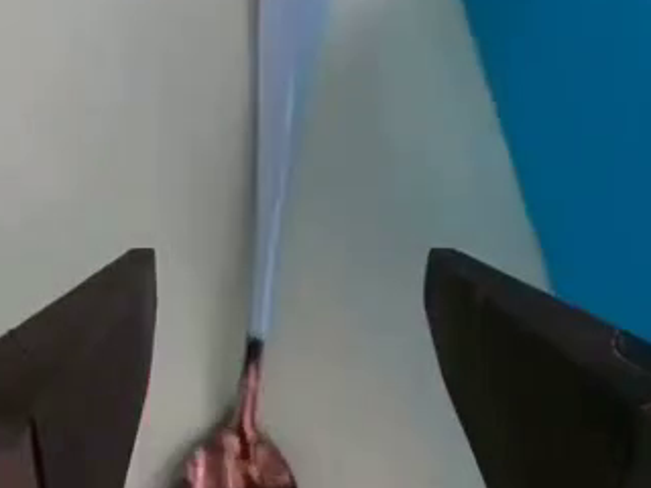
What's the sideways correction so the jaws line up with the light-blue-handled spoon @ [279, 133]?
0.002m to the left
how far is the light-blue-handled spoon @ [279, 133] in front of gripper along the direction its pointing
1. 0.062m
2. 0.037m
1
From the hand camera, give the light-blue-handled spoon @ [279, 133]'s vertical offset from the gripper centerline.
0.006m up
